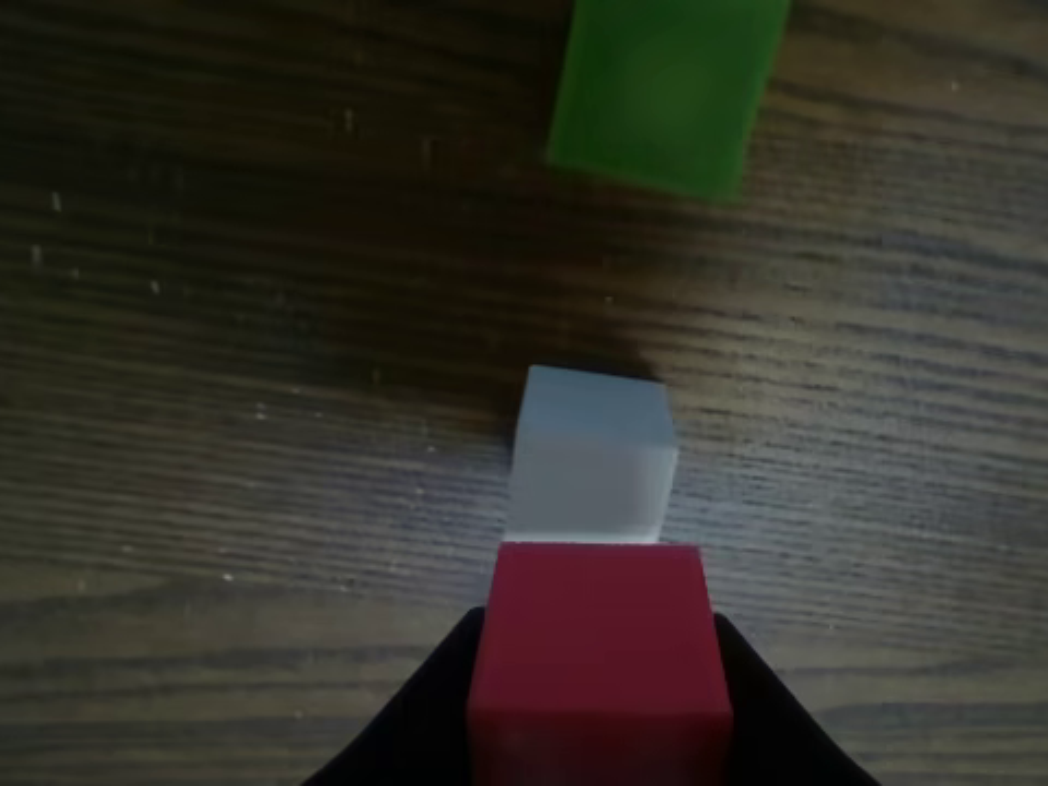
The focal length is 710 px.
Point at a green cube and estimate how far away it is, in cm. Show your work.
Position in the image: (669, 64)
Endpoints: (567, 64), (757, 102)
Span in pixels = sqrt((757 - 567)**2 + (102 - 64)**2) = 194 px
Actual span ~ 2.4 cm
Distance from the camera = focal length * actual span / span in pixels = 710 * 2.4 / 194 = 8.8 cm
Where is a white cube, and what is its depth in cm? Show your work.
Position in the image: (594, 429)
Endpoints: (514, 452), (674, 469)
Span in pixels = sqrt((674 - 514)**2 + (469 - 452)**2) = 161 px
Actual span ~ 2.6 cm
Distance from the camera = focal length * actual span / span in pixels = 710 * 2.6 / 161 = 11.5 cm
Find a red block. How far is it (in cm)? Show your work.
Position in the image: (599, 710)
Endpoints: (477, 664), (721, 664)
Span in pixels = 721 - 477 = 244 px
Actual span ~ 2.7 cm
Distance from the camera = focal length * actual span / span in pixels = 710 * 2.7 / 244 = 7.9 cm
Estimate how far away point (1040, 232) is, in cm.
12.3
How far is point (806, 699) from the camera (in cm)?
16.6
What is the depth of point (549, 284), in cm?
12.6
